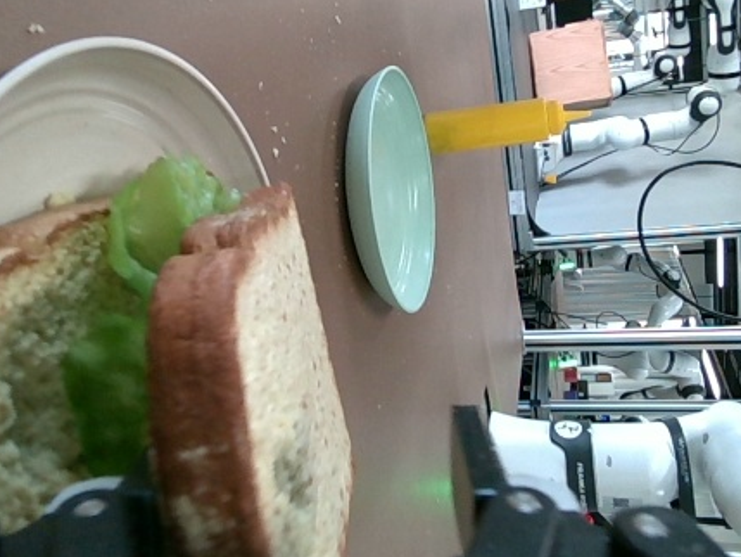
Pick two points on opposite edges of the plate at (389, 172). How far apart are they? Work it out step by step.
Physical span ≈ 18.6 cm
Opposite edges: (379, 71), (400, 307)
Apparent span = sqrt((400 - 379)^2 + (307 - 71)^2) = 237 px
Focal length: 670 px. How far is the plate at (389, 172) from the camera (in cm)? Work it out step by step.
Depth = focal length * physical span / apparent span = 670 * 18.6 / 237 = 52.6 cm
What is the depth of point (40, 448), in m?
0.168
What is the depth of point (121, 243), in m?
0.194
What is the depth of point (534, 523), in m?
0.107
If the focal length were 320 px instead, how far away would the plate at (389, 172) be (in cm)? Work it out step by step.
Depth = focal length * physical span / apparent span = 320 * 18.6 / 237 = 25.1 cm
